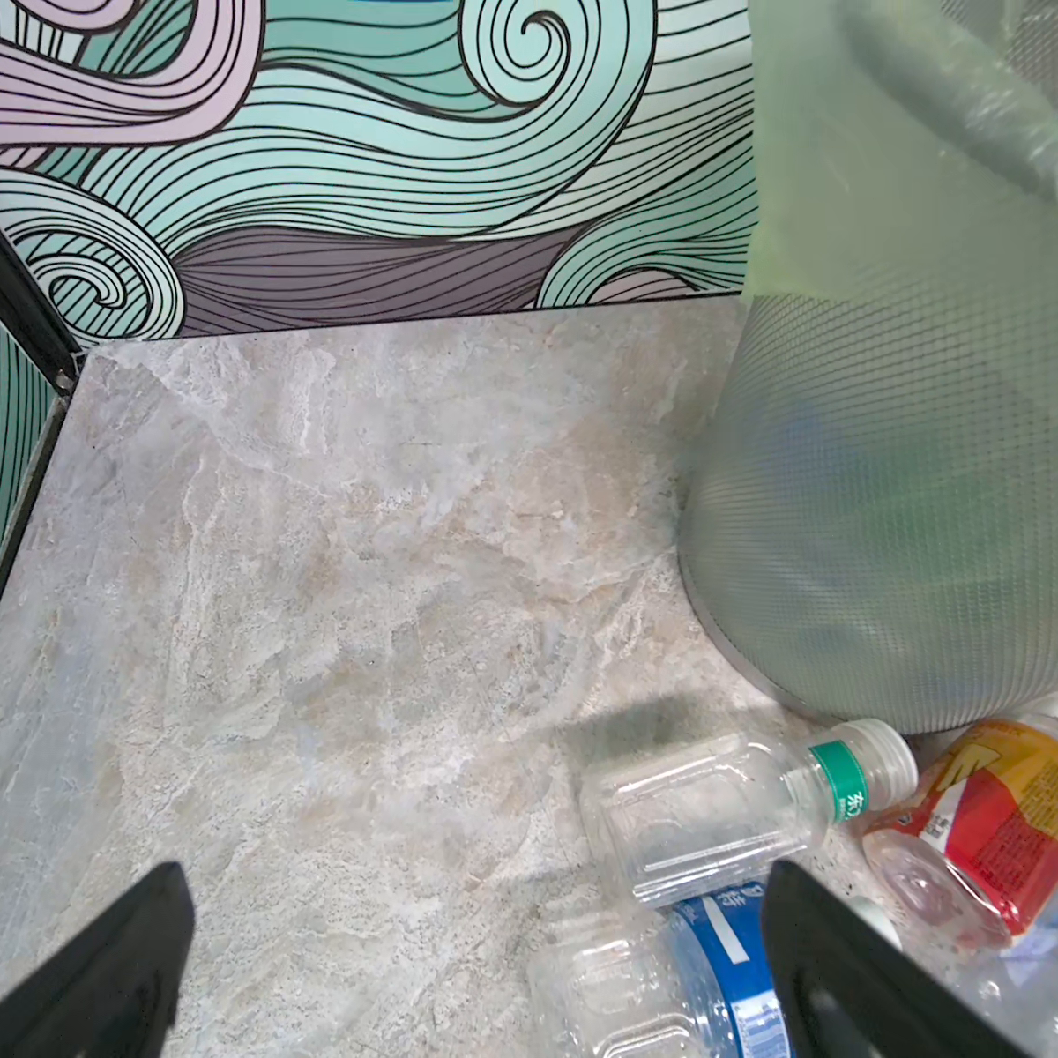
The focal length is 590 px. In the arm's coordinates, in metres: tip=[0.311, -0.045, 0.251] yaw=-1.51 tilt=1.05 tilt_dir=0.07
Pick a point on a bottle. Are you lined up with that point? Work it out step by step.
Bottle: at (808, 787)
Where the gripper would land if lowered vertically: (490, 931)
Error right in the picture ≈ 0.153 m
Error up in the picture ≈ 0.052 m
Picture right, in the arm's axes = (cos(yaw), sin(yaw)) = (cos(-1.51), sin(-1.51)) = (0.061, -0.998)
Picture up, in the arm's axes = (-sin(yaw), cos(yaw)) = (0.998, 0.061)
Move = error right × picture right + error up × picture up = 0.153 × (0.061, -0.998) + 0.052 × (0.998, 0.061) = (0.061, -0.150) m
Goal = tip + move = (0.311, -0.045) + (0.061, -0.150) = (0.372, -0.195) m
Distance to move = √(0.061² + (-0.150)²) = 0.162 m
Lined up (within 0.02 m)? 0.162 ≥ 0.02, so no
